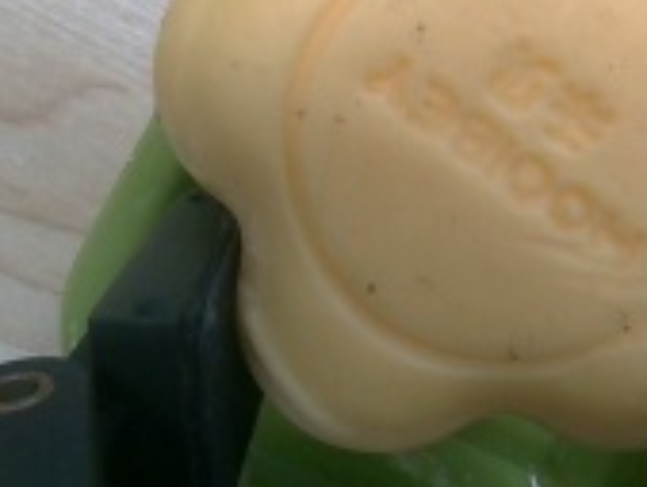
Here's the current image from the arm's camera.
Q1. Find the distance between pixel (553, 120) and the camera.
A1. 6.8 centimeters

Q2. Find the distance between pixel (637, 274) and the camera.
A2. 7.1 centimeters

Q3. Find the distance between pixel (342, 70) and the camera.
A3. 7.0 centimeters

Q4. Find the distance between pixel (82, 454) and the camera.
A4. 6.4 centimeters

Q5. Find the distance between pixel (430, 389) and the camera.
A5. 7.7 centimeters

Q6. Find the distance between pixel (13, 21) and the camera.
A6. 14.4 centimeters

